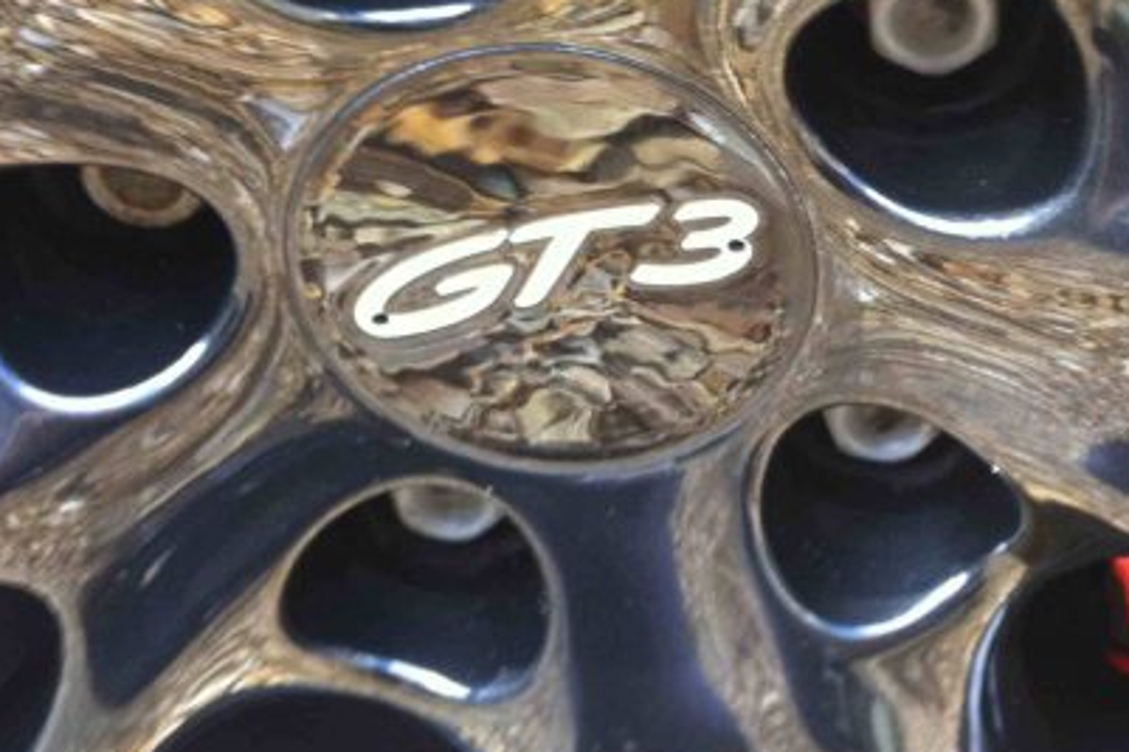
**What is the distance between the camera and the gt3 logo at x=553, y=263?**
548 mm

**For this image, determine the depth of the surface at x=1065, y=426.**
552 mm

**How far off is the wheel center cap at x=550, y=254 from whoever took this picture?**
548 mm

